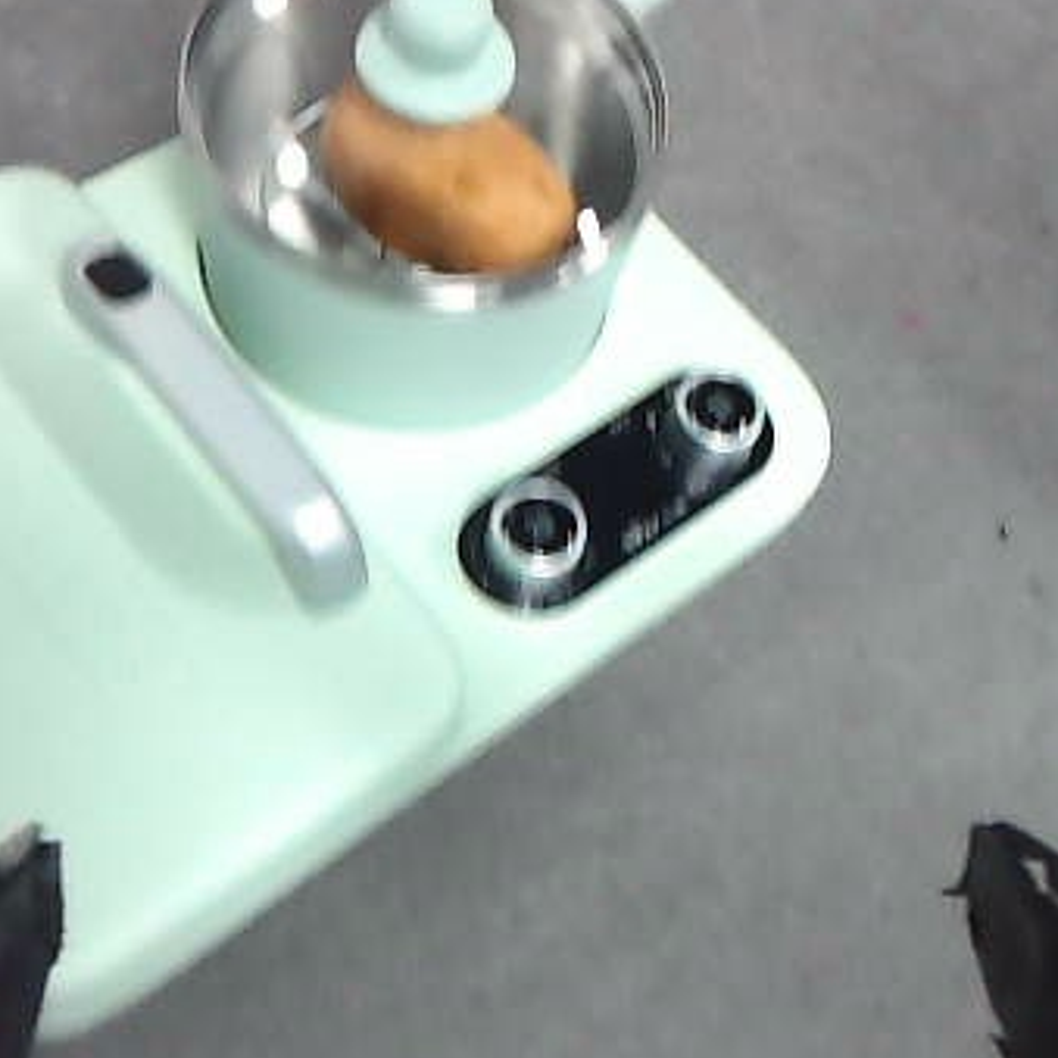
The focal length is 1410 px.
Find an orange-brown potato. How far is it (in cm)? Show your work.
Pixel: (463, 198)
Endpoints: (327, 158), (573, 216)
Span in the image = sqrt((573 - 327)^2 + (216 - 158)^2) = 253 px
Physical span ≈ 8.3 cm
Distance = focal length * physical span / span in the image = 1410 * 8.3 / 253 = 46.3 cm
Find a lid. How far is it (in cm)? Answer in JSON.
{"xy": [17, 613], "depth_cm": 42.1}
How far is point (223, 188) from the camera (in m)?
0.43
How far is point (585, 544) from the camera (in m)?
0.48
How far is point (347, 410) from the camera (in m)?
0.49
